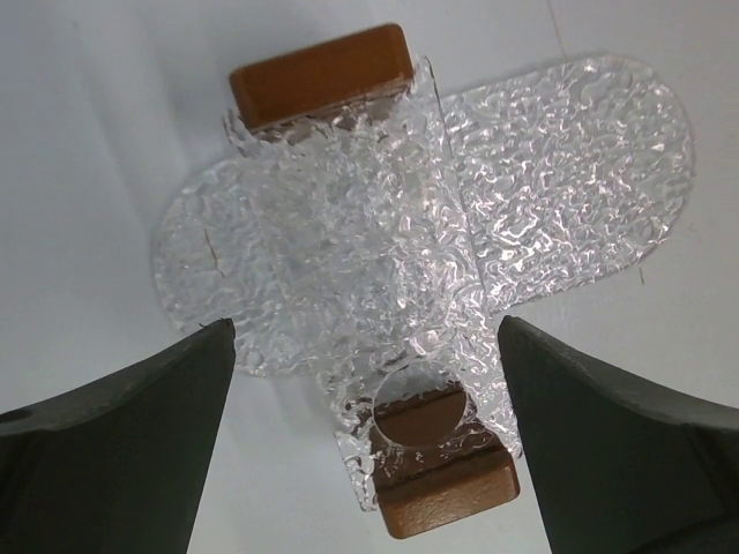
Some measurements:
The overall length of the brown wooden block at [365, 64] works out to 2.3 in.
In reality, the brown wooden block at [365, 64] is 0.8 in wide.
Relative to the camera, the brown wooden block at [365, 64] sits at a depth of 5.8 in.
